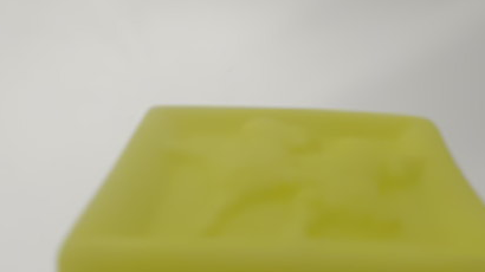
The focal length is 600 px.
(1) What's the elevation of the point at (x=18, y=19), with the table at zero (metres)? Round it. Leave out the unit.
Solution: 0.00
